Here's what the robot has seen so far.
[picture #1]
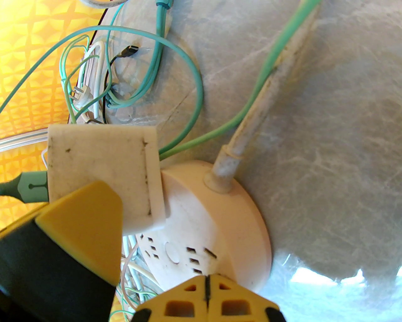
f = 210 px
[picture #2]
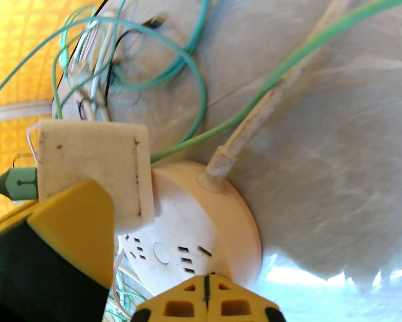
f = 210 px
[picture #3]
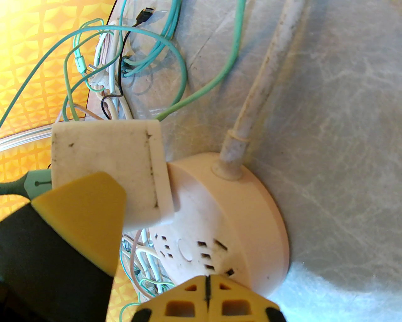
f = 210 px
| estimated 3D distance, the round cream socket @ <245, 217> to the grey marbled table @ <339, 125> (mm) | 49 |
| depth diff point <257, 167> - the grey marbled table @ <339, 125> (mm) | 36 |
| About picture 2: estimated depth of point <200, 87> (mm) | 111 |
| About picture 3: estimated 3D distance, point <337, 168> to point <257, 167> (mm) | 39 |
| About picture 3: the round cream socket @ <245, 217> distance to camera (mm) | 79 |
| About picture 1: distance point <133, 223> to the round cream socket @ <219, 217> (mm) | 39 |
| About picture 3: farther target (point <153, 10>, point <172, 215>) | point <153, 10> |
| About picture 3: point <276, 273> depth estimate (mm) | 83 |
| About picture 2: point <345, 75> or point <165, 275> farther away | point <165, 275> |
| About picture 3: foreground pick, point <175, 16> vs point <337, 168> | point <337, 168> |
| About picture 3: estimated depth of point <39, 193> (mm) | 73 |
